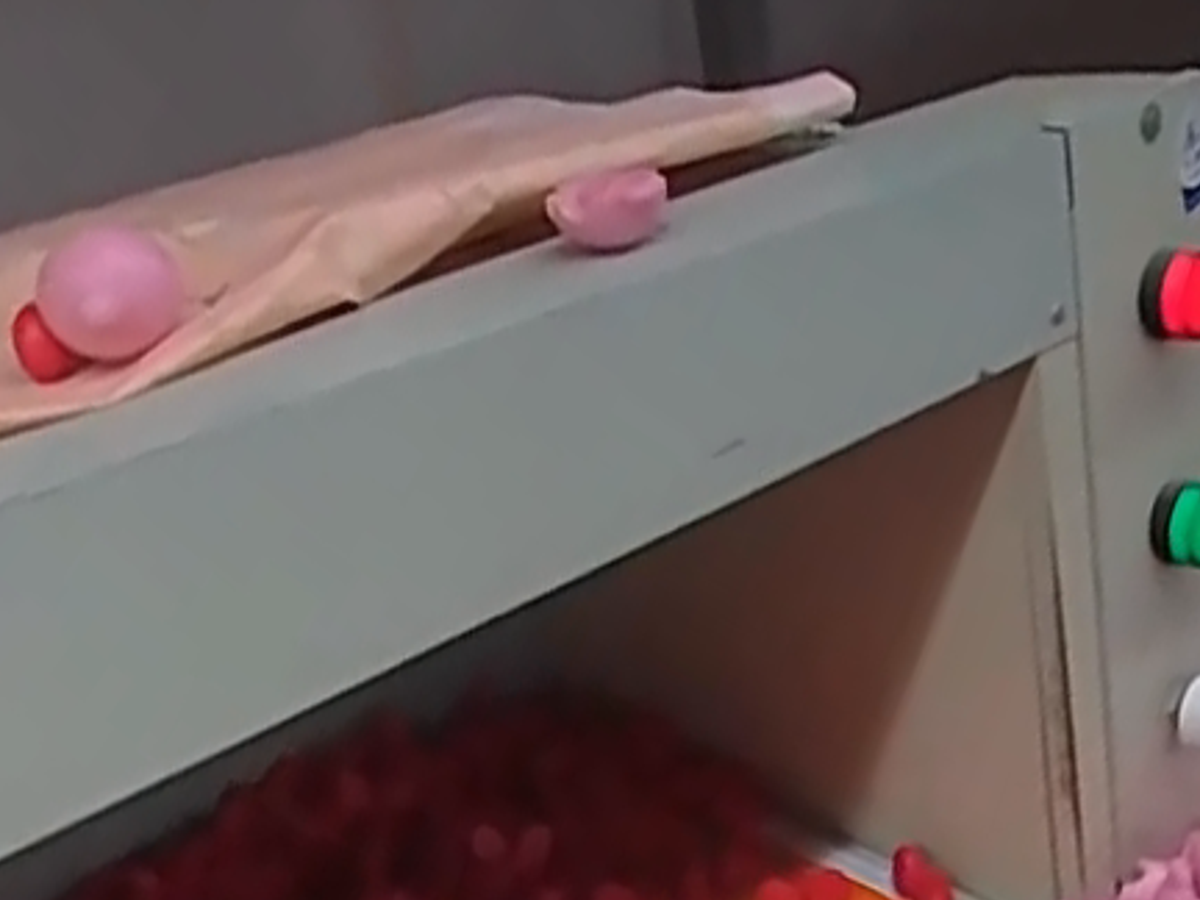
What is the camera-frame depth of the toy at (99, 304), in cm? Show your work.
Opposite edges: (15, 316), (185, 316)
Real size across the view ≈ 3.6 cm
Size in the image = 185 - 15 = 170 px
Focal length ≈ 1610 px
Distance = focal length * real size / size in the image = 1610 * 3.6 / 170 = 34.1 cm
